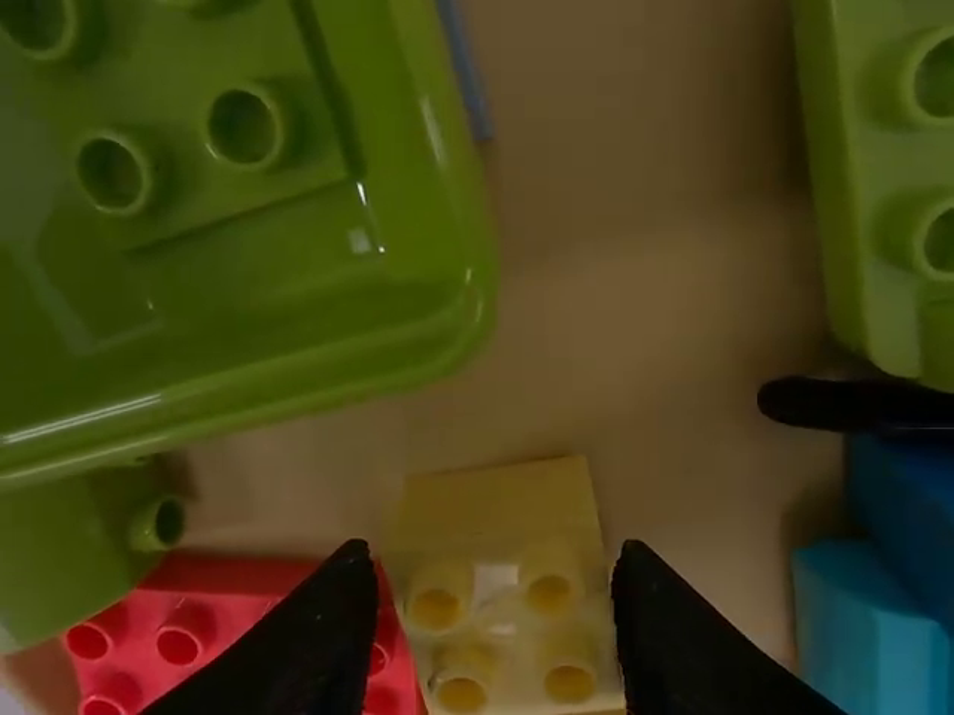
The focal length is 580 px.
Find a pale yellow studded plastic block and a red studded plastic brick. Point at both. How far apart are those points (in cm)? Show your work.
Pale yellow studded plastic block: at (500, 508), depth ~ 8.7 cm
Red studded plastic brick: at (203, 595), depth ~ 9.8 cm
Difference across the image ~ 5.3 cm
Depth difference = 9.8 - 8.7 = 1.1 cm
Distance = sqrt(difference across the image**2 + depth difference**2) = sqrt(5.3**2 + 1.1**2) = 5.4 cm
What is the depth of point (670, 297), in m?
0.09
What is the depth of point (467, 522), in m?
0.09
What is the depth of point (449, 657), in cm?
8.8
